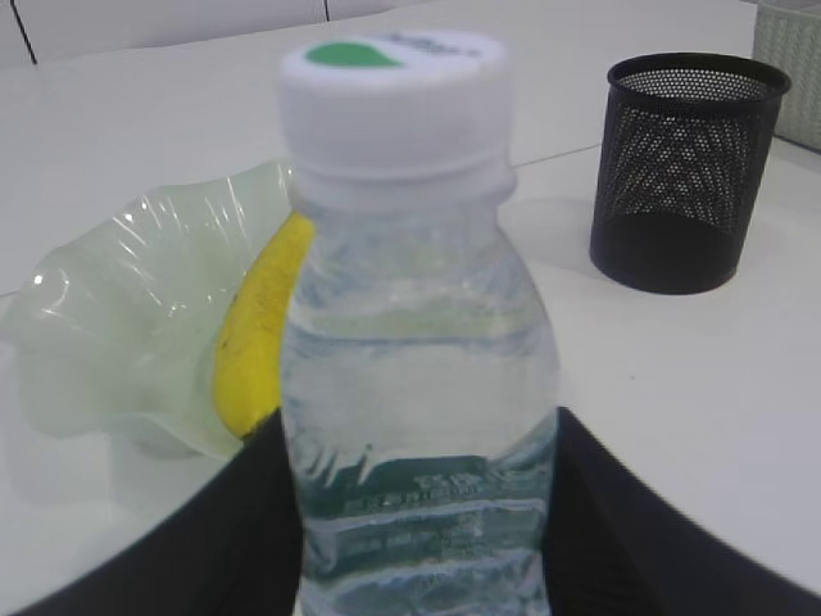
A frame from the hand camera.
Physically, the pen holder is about thirteen centimetres in length.
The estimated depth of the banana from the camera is twenty-four centimetres.
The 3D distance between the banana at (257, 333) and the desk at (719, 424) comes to nineteen centimetres.
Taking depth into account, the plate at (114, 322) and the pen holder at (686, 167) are twenty-eight centimetres apart.
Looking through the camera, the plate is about thirty centimetres away.
